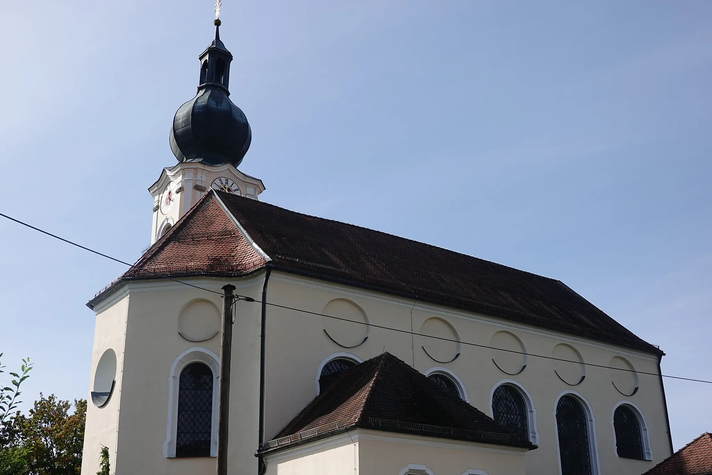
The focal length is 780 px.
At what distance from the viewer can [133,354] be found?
60.0ft

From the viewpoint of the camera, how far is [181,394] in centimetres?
1833

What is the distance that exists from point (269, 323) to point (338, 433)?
4.27 m

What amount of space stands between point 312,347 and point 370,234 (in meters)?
7.25

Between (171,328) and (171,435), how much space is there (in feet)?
8.19

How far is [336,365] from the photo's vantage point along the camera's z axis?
62.8 feet

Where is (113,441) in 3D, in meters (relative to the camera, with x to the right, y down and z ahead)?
(-5.51, 4.63, 17.64)

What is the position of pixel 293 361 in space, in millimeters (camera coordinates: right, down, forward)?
(-1459, 2885, 18141)

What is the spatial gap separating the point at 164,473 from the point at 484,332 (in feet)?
32.4

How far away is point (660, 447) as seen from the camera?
2531 cm

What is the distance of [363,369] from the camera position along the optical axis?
17.3 meters

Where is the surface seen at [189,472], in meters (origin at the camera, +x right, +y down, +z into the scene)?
(-3.70, 5.23, 17.28)

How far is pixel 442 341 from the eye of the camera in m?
21.4

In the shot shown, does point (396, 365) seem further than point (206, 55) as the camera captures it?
No

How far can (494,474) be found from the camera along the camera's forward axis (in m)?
15.6

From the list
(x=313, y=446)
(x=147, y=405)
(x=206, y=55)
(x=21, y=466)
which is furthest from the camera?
(x=206, y=55)

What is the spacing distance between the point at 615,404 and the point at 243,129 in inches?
792

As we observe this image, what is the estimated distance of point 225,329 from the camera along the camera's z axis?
14406 millimetres

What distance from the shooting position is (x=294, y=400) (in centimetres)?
1778

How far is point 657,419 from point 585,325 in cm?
386

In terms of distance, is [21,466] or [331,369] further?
[331,369]

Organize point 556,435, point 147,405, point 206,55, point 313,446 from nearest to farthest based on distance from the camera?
point 313,446, point 147,405, point 556,435, point 206,55
